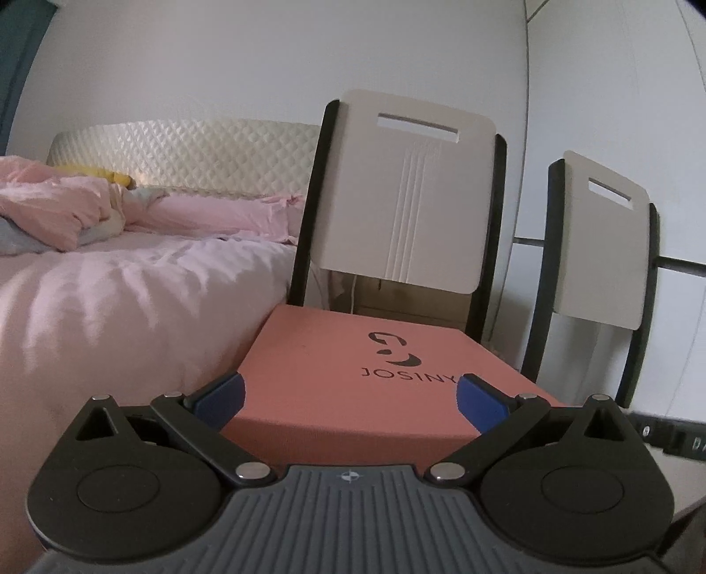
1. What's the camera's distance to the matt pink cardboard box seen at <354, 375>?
approx. 274 millimetres
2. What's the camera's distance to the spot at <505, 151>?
approx. 514 millimetres
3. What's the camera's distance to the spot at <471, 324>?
approx. 545 millimetres
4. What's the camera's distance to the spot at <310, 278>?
approx. 628 millimetres
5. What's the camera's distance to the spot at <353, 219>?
approx. 536 millimetres
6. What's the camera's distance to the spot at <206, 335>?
approx. 266 millimetres
